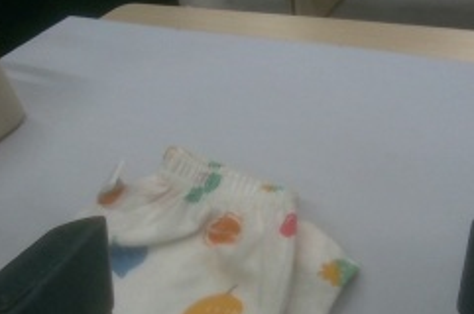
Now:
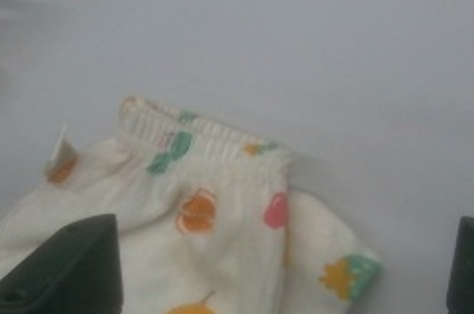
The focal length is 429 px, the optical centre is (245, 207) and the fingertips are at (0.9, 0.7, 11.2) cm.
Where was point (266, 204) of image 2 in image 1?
[281, 222]
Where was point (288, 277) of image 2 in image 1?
[295, 273]
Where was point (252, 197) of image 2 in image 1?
[270, 217]
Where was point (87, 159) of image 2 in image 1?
[133, 189]
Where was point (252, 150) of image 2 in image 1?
[268, 188]
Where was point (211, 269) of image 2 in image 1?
[235, 269]
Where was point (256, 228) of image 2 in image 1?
[274, 237]
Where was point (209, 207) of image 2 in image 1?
[234, 225]
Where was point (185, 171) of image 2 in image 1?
[215, 201]
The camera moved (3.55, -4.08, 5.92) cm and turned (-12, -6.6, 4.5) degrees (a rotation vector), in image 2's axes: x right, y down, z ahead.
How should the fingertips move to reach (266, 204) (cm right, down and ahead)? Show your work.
Same point in image 1: (281, 222)
Lens distortion: small
Without the rotation = (281, 222) rotated by (12, 6.6, -4.5) degrees = (330, 126)
Parallax in y = 126 − 204 = -78 px
Pixels from centre = 126 − 207 = -81 px
Depth = (focal length × move down − pixels from centre × move ahead) ÷ parallax = (429 × (-4.08) − (-81) × 5.92) ÷ (-78) = (-1750.32 − (-479.52)) ÷ (-78) = -1270.8 ÷ (-78) = 16.3 cm
Right of the camera = (x − centre x) × depth ÷ focal length = (266 − 245) × 16.3 ÷ 429 = 0.8 cm
Down from the camera = (y − centre y) × depth ÷ focal length = (204 − 207) × 16.3 ÷ 429 = -0.1 cm
From the fingertips = (right, down, depth) − fingertips = (0.8, -0.1, 16.3) − (0.9, 0.7, 11.2) = (-0.1, -0.8, 5.1) cm
Between the fingers? no
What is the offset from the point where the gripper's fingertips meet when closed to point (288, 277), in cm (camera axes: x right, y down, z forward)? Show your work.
Same point in image 1: (295, 273)
Lens distortion: small
Without the rotation = (295, 273) rotated by (12, 6.6, -4.5) degrees = (347, 177)
Parallax in y = 177 − 277 = -100 px
Pixels from centre = 177 − 207 = -30 px
Depth = (focal length × move down − pixels from centre × move ahead) ÷ parallax = (429 × (-4.08) − (-30) × 5.92) ÷ (-100) = (-1750.32 − (-177.6)) ÷ (-100) = -1572.72 ÷ (-100) = 15.7 cm
Right of the camera = (x − centre x) × depth ÷ focal length = (288 − 245) × 15.7 ÷ 429 = 1.6 cm
Down from the camera = (y − centre y) × depth ÷ focal length = (277 − 207) × 15.7 ÷ 429 = 2.6 cm
From the fingertips = (right, down, depth) − fingertips = (1.6, 2.6, 15.7) − (0.9, 0.7, 11.2) = (0.7, 1.9, 4.5) cm
Between the fingers? no
